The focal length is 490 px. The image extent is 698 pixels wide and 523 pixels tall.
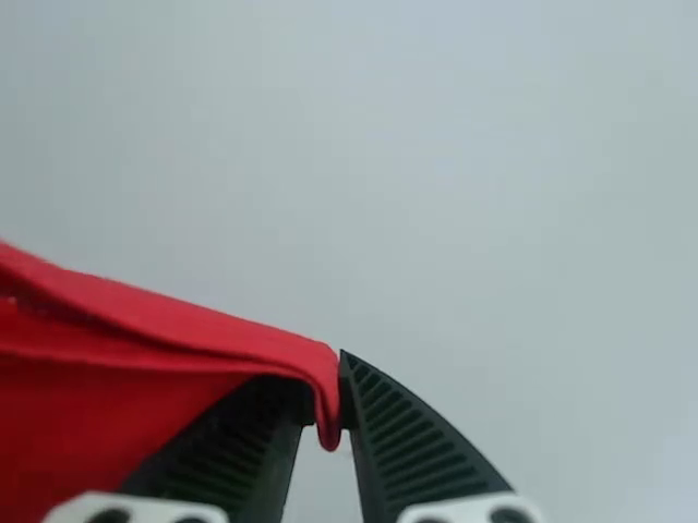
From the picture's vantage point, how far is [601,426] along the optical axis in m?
0.341

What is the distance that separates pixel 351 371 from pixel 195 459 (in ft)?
0.132

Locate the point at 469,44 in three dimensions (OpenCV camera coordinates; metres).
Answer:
(0.061, -0.120, 0.270)

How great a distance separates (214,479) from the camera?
8.2 cm

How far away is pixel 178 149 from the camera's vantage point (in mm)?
272

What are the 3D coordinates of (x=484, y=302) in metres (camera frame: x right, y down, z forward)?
(0.081, 0.026, 0.315)

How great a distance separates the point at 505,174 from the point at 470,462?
0.755ft

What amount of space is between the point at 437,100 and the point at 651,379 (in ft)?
0.790

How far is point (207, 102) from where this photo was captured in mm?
267

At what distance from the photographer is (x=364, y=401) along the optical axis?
0.104 meters

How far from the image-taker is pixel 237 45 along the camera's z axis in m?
0.261

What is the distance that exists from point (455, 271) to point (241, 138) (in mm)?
150

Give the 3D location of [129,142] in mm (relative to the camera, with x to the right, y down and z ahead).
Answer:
(-125, -65, 269)

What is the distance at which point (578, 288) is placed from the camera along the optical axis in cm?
32.0

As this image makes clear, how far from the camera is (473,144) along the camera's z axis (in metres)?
0.282

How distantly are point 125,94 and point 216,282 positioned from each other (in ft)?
0.379

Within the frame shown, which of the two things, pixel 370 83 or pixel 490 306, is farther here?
pixel 490 306

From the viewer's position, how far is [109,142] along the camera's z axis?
0.268 meters

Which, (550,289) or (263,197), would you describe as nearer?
(263,197)

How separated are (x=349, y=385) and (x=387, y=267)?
196 mm
